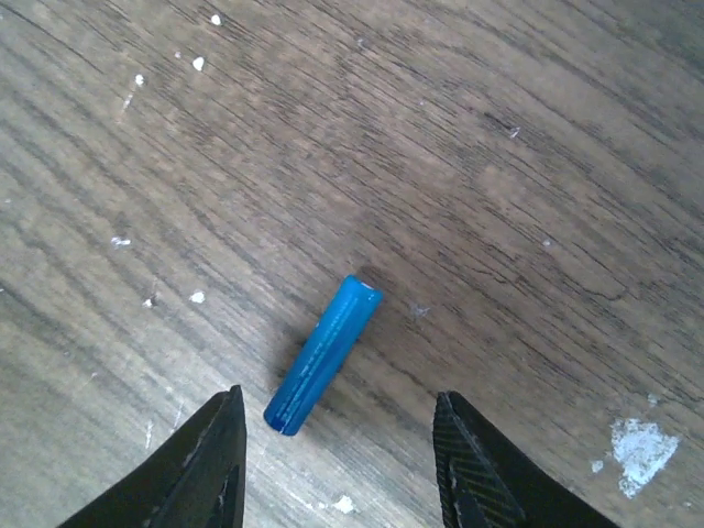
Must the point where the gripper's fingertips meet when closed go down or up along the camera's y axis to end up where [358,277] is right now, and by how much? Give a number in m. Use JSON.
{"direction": "up", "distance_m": 0.031}

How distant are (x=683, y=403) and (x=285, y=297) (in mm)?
105

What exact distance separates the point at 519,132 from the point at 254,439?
107 mm

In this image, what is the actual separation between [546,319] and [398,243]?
0.139ft

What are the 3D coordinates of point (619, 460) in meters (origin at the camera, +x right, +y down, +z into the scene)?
(0.070, 0.051, 0.110)

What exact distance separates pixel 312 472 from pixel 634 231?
0.342 feet

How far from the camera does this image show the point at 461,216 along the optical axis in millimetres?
109

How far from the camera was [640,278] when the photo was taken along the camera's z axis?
0.349 feet

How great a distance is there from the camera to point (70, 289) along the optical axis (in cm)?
11.9

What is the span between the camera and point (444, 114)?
10.8 cm

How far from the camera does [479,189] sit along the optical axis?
4.27 inches

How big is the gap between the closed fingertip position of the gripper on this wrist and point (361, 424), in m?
0.02

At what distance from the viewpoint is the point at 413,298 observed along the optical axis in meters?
0.11

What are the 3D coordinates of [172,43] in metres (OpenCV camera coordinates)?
(-0.047, -0.058, 0.113)

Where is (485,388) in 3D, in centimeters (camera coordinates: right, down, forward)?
(3.5, 3.3, 11.1)

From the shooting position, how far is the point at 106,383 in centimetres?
12.0

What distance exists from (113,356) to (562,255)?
0.12 m

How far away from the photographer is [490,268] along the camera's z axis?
109 millimetres

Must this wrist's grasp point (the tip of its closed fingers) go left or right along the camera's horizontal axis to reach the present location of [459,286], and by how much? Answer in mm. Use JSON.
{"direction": "right", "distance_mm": 27}

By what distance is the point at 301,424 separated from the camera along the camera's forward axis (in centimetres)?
10.9

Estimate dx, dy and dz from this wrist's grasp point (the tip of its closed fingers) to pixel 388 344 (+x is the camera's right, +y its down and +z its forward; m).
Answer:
(0.009, -0.013, 0.017)

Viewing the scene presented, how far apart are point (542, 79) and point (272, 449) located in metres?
0.12
